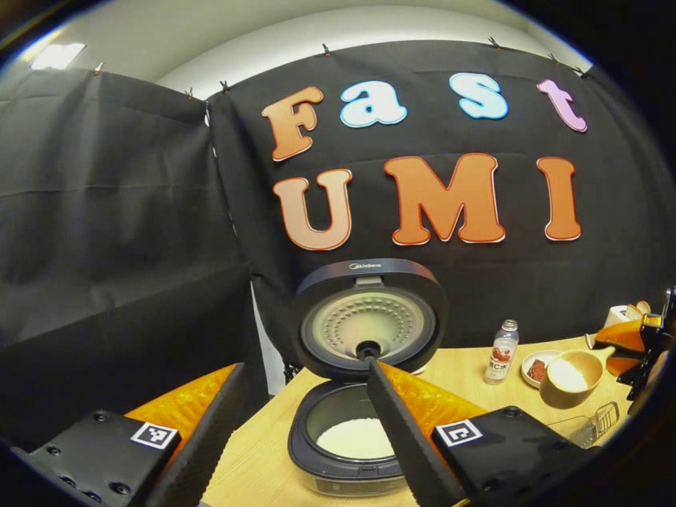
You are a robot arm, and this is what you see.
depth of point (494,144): 0.64 m
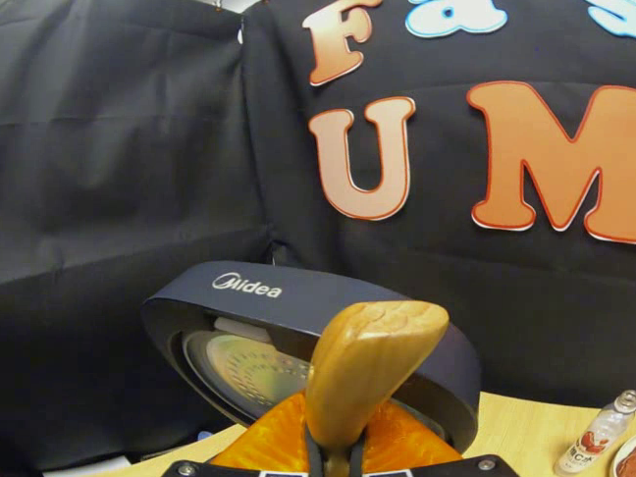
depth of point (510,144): 0.48 m
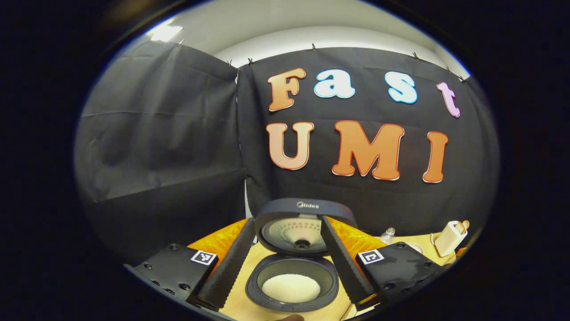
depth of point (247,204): 1.19 m
